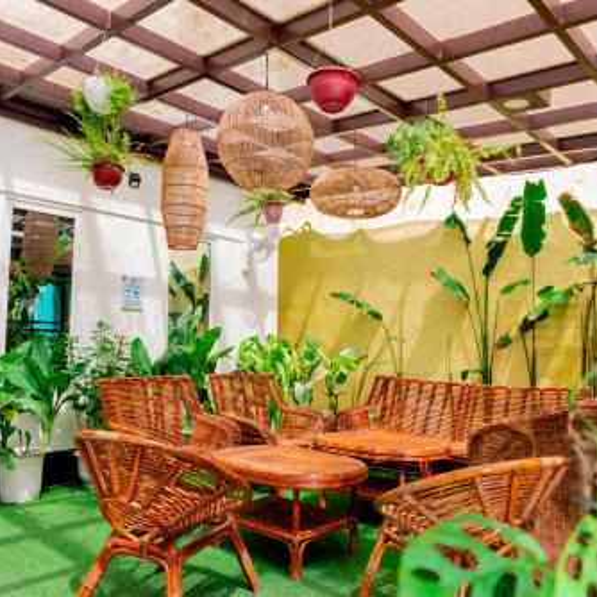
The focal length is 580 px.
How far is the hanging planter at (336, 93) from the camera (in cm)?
308.6
